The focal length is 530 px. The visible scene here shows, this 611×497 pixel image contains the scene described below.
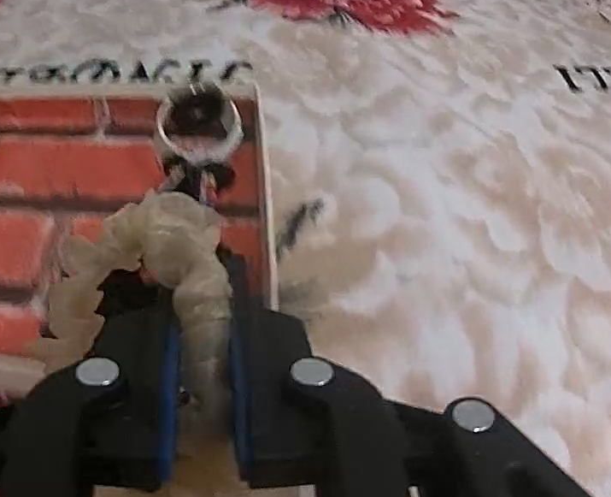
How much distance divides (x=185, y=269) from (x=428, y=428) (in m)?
0.07

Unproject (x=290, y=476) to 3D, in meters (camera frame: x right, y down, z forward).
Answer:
(-0.001, 0.035, 0.075)

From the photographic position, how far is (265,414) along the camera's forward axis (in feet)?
0.26

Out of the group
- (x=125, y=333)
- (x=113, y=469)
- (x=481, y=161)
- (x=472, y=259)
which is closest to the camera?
(x=113, y=469)

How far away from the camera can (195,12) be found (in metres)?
0.53

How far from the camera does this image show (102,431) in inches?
2.83

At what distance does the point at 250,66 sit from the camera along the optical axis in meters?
0.45

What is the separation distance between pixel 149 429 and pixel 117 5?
1.941 feet

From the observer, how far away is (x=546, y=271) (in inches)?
11.66

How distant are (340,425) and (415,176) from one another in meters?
0.29

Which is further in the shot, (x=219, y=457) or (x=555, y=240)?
(x=555, y=240)

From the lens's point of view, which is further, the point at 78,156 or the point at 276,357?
the point at 78,156

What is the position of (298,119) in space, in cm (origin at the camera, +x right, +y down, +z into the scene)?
(-0.4, -9.9, 39.8)

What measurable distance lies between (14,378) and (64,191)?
0.15 m

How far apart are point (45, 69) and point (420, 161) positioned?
13.48 inches

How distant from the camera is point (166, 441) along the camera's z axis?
72 millimetres

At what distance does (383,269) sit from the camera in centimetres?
29.8

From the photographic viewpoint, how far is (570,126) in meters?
0.41

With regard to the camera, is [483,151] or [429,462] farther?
[483,151]

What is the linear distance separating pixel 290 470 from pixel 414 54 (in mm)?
469

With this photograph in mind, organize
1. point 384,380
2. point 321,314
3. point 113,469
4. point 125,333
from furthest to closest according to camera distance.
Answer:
point 321,314, point 384,380, point 125,333, point 113,469

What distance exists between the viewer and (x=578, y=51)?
0.52m

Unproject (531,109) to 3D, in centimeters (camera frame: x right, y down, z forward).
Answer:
(20.4, -11.0, 42.4)
